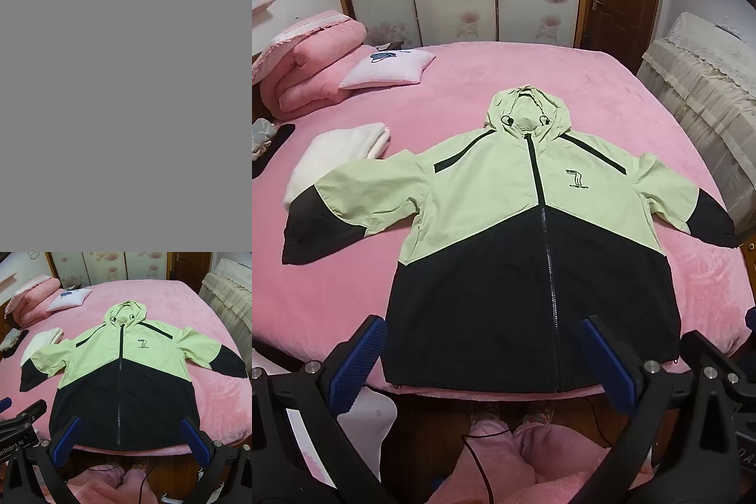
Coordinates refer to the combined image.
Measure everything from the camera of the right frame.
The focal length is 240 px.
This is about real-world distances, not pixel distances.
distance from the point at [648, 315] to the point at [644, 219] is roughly 27 centimetres
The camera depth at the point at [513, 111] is 75 centimetres.
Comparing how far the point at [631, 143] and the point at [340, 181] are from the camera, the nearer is the point at [340, 181].
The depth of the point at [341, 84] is 93 centimetres.
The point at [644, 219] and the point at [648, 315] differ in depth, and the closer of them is the point at [648, 315].
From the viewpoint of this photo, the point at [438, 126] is 76 centimetres away.
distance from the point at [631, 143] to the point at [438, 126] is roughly 73 centimetres
